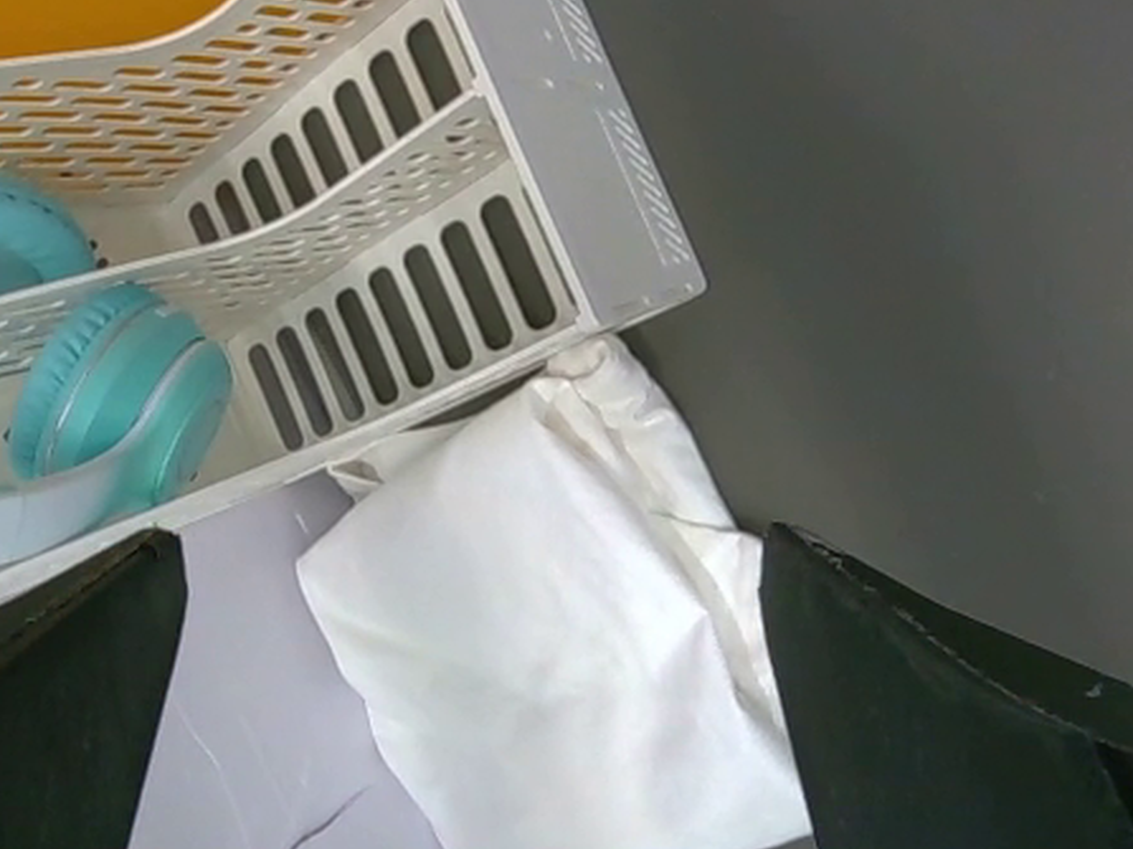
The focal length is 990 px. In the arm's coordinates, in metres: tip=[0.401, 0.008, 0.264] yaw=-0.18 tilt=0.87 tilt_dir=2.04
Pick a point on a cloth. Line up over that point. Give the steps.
Cloth: at (536, 604)
Going straight down, the gripper lands at: (887, 352)
Offset right in the image ≈ -0.123 m
Offset up in the image ≈ -0.112 m
Image right, in the arm's axes = (cos(yaw), sin(yaw)) = (cos(-0.18), sin(-0.18)) = (0.984, -0.179)
Image up, in the arm's axes = (-sin(yaw), cos(yaw)) = (0.179, 0.984)
Move = offset right · image right + offset up · image up = -0.123 · (0.984, -0.179) + (-0.112) · (0.179, 0.984) = (-0.141, -0.088) m
Target = tip + move = (0.401, 0.008) + (-0.141, -0.088) = (0.260, -0.080) m
Distance to move = √((-0.141)² + (-0.088)²) = 0.166 m
Lined up already (within 0.02 m)? 0.166 ≥ 0.02, so no
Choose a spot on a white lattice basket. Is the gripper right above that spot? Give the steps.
White lattice basket: at (384, 168)
Going straight down, the gripper lands at: (887, 352)
Offset right in the image ≈ -0.149 m
Offset up in the image ≈ 0.062 m
Image right, in the arm's axes = (cos(yaw), sin(yaw)) = (cos(-0.18), sin(-0.18)) = (0.984, -0.179)
Image up, in the arm's axes = (-sin(yaw), cos(yaw)) = (0.179, 0.984)
Move = offset right · image right + offset up · image up = -0.149 · (0.984, -0.179) + 0.062 · (0.179, 0.984) = (-0.136, 0.088) m
Target = tip + move = (0.401, 0.008) + (-0.136, 0.088) = (0.265, 0.096) m
Distance to move = √((-0.136)² + 0.088²) = 0.162 m
Lined up (within 0.02 m)? 0.162 ≥ 0.02, so no
